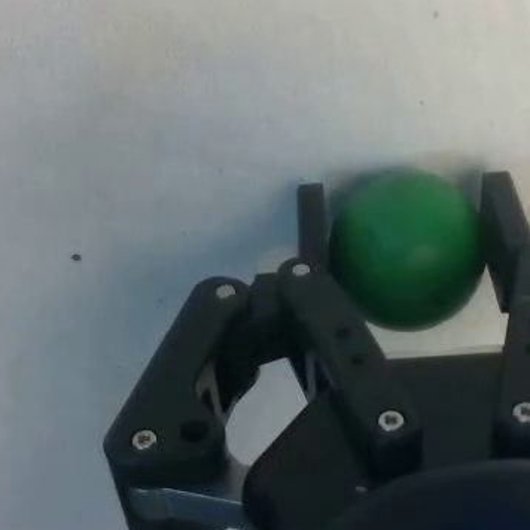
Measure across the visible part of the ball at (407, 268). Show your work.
Physical span ≈ 4.4 cm
Edge pixels: (407, 168), (407, 329)
Apparent span = 329 - 168 = 161 px
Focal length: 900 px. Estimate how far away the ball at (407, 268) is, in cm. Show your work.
Distance = focal length × physical span / apparent span = 900 × 4.4 / 161 = 24.6 cm
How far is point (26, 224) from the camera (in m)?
0.267
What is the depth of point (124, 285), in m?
0.281
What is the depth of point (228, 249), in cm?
27.3
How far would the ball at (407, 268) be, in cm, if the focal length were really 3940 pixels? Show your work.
Distance = focal length × physical span / apparent span = 3940 × 4.4 / 161 = 107.7 cm
